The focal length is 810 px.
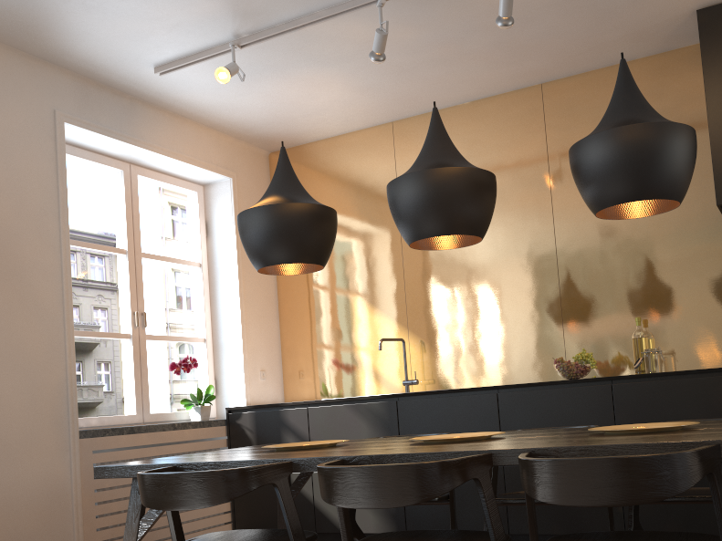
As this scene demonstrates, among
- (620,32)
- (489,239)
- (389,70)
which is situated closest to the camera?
(620,32)

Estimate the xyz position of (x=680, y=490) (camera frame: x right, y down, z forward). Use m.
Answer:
(0.73, 0.50, 1.78)

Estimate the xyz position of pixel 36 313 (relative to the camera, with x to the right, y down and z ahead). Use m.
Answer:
(-1.66, 0.22, 4.20)

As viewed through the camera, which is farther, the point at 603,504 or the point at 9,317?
the point at 9,317

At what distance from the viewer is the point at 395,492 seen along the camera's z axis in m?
2.08

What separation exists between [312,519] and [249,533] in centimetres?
218

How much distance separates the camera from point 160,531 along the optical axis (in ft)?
15.3

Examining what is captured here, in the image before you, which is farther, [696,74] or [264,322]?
[264,322]

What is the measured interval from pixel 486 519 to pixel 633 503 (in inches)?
20.4

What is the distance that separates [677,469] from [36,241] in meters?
3.51

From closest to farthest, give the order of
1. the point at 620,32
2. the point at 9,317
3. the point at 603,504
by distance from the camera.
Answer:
the point at 603,504, the point at 9,317, the point at 620,32

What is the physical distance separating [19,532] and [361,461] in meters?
2.30

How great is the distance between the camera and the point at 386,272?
18.5ft

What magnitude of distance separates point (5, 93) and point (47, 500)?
2072 mm

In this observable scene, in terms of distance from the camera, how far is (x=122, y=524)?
448 centimetres

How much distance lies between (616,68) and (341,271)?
2.25m

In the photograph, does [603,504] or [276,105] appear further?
[276,105]

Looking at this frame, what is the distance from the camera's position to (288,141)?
603 centimetres

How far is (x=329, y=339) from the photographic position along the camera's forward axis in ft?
19.0

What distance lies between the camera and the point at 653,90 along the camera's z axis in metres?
4.87

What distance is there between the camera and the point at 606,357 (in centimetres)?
481

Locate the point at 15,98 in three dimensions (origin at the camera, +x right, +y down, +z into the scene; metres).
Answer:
(-1.77, -0.87, 4.32)

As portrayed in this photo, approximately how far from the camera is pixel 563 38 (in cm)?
461
